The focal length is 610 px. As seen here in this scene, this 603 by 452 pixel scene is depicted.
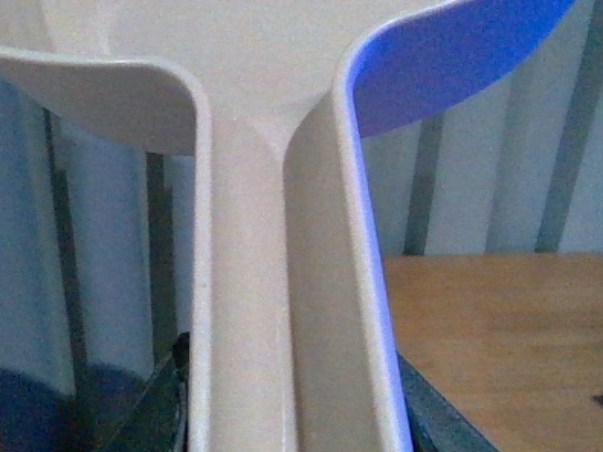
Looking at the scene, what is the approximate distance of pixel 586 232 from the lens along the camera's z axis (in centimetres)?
92.0

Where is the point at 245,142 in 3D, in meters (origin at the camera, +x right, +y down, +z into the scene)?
(-0.011, -0.016, 0.118)

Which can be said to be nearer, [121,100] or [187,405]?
[187,405]

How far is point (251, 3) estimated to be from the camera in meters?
0.195

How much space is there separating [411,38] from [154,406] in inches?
2.84

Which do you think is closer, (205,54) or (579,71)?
(205,54)

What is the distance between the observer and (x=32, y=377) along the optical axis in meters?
0.859

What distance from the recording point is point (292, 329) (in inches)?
3.99

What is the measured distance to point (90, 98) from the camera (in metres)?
0.117

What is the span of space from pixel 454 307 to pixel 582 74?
35.0 centimetres

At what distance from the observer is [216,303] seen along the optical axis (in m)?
0.083

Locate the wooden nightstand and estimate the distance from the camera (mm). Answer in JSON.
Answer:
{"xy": [504, 341], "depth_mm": 713}

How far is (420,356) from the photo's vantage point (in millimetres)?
682

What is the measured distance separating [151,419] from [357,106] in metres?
0.070

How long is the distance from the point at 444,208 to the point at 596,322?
23.6 cm

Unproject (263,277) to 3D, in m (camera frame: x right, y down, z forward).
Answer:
(-0.007, 0.009, 0.104)

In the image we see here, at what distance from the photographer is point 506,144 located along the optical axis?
2.819ft

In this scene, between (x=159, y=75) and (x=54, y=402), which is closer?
(x=159, y=75)
